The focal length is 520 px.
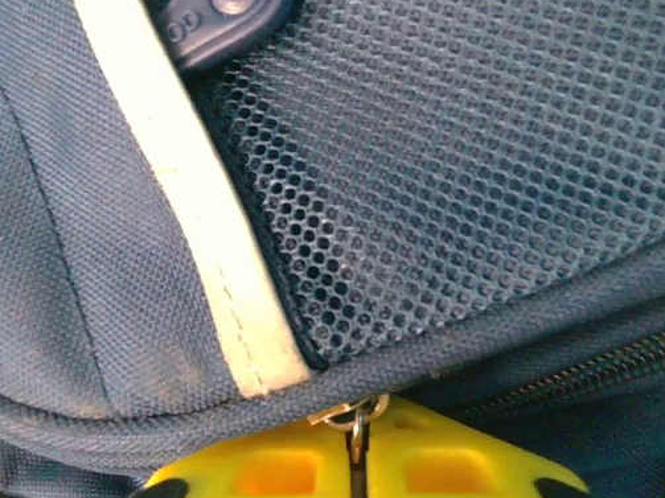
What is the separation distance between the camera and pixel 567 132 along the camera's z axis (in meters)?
0.062

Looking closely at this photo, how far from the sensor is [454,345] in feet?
0.208

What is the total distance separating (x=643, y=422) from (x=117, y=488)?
0.103 metres

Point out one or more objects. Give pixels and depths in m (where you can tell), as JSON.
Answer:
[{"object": "zipper track", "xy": [647, 348], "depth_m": 0.079}, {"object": "mesh pocket", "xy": [495, 134]}]

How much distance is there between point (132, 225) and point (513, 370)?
0.206 ft

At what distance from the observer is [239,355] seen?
2.74 inches

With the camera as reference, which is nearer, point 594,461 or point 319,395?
point 319,395

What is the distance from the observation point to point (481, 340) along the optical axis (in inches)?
2.48

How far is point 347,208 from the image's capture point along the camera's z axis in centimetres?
6.8

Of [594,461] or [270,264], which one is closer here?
[270,264]

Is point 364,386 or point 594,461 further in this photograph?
point 594,461

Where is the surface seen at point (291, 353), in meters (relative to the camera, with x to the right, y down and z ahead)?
(-0.005, 0.013, 0.067)

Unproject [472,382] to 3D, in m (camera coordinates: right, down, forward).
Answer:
(0.023, 0.022, 0.085)

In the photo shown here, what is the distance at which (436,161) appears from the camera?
6.7 centimetres

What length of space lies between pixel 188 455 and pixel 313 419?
17mm

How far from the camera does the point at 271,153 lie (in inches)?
2.84

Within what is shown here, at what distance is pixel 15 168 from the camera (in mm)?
82

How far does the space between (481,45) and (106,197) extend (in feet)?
0.187
